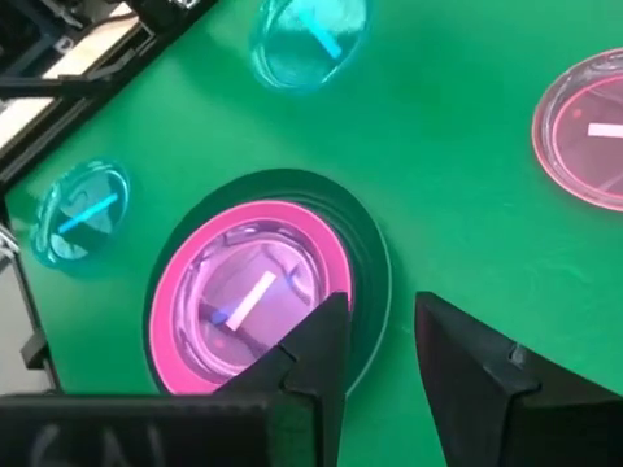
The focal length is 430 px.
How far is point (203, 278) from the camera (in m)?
0.40
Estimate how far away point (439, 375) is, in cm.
8.8
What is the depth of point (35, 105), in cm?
65.4
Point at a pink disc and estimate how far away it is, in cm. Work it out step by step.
Pixel: (257, 266)
Edge pixels: (151, 349), (324, 224)
Size in pixels = √((324 - 151)² + (349 - 224)²) = 213 px
Physical size ≈ 18.9 cm
Distance = focal length · physical size / size in pixels = 430 · 18.9 / 213 = 38.2 cm
